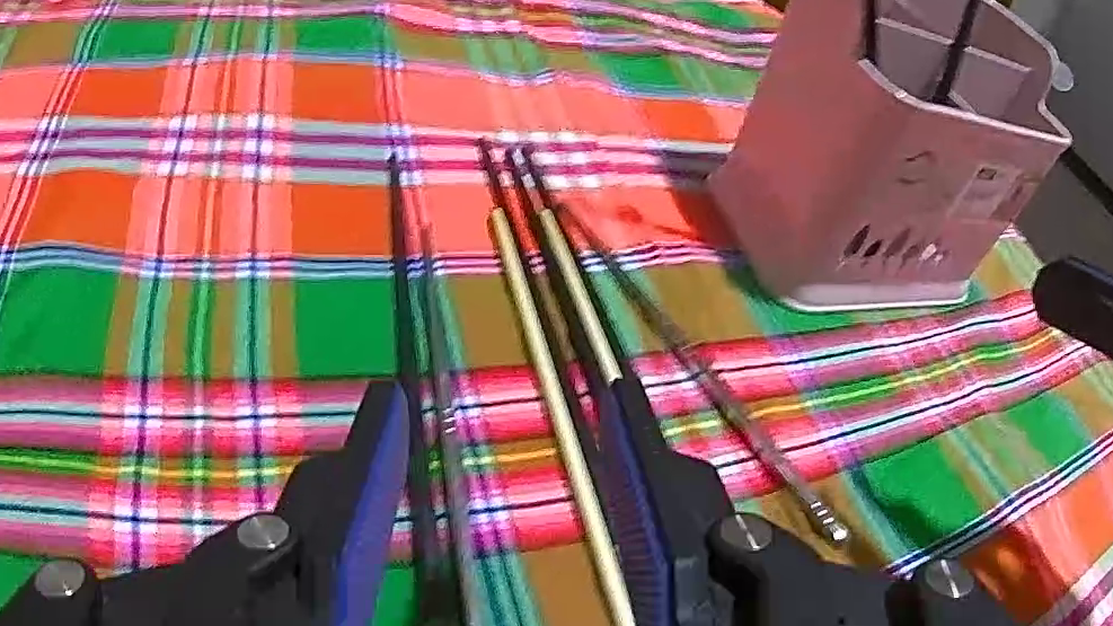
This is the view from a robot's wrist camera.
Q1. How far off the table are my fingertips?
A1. 7.3 centimetres

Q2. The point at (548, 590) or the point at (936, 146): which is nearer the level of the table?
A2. the point at (548, 590)

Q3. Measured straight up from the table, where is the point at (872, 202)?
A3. 5.8 centimetres

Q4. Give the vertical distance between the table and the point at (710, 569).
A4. 11.0 centimetres

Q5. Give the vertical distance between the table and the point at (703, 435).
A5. 0.0 centimetres

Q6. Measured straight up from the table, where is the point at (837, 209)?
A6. 4.9 centimetres

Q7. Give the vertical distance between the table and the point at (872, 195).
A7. 6.2 centimetres

